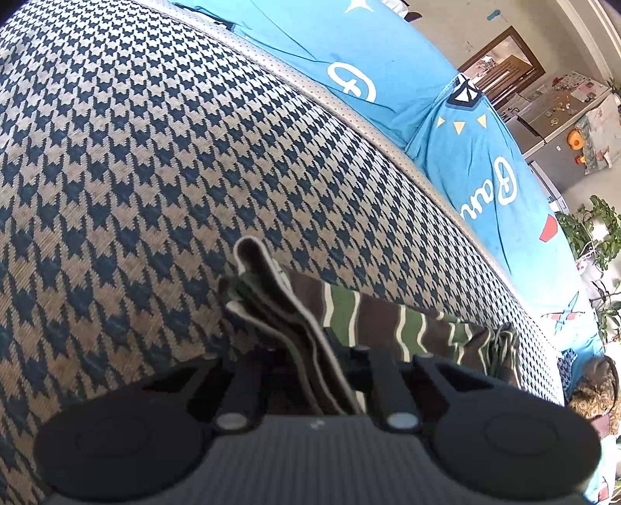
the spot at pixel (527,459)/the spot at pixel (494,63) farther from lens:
The spot at pixel (494,63).
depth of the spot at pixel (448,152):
38.3 cm.
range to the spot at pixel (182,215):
16.1 cm.
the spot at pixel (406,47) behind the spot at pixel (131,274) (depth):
17.7 cm.
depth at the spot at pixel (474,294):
35.5 cm.
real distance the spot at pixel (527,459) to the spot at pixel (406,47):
44.5 cm.
